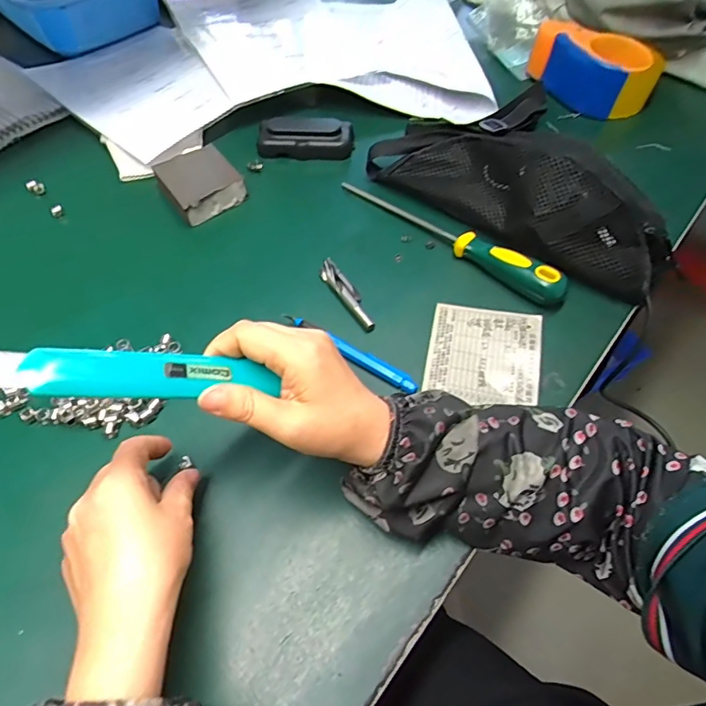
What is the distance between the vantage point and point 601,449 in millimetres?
291

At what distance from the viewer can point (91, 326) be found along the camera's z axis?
438 millimetres

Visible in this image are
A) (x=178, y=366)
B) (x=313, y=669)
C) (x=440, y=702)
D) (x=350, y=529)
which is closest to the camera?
(x=178, y=366)

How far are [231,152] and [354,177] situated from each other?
0.524 feet

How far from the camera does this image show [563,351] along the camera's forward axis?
45.3cm

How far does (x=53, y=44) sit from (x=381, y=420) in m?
0.75

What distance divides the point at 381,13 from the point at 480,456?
0.70 metres

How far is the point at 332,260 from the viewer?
451mm

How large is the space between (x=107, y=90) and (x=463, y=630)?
74.9 centimetres

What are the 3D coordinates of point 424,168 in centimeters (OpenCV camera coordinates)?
(7.3, -18.8, 49.0)

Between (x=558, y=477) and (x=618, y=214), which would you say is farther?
(x=618, y=214)

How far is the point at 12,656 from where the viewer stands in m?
0.29

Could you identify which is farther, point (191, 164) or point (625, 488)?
point (191, 164)

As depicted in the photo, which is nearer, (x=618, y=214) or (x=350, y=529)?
(x=350, y=529)

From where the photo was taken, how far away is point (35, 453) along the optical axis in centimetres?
35.7

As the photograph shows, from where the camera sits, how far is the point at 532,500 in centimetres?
28.6

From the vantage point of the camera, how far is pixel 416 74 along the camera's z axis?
25.79 inches

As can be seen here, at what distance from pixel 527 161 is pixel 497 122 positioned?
0.12 m

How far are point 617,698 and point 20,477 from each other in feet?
1.81

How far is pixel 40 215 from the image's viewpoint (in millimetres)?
502

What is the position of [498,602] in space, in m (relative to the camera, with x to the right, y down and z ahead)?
(0.150, 0.257, 0.497)

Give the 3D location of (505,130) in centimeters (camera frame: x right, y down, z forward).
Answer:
(16.4, -24.0, 51.9)

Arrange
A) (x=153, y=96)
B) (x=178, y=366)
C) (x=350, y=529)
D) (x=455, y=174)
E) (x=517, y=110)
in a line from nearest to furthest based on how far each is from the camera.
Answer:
(x=178, y=366) → (x=350, y=529) → (x=455, y=174) → (x=517, y=110) → (x=153, y=96)
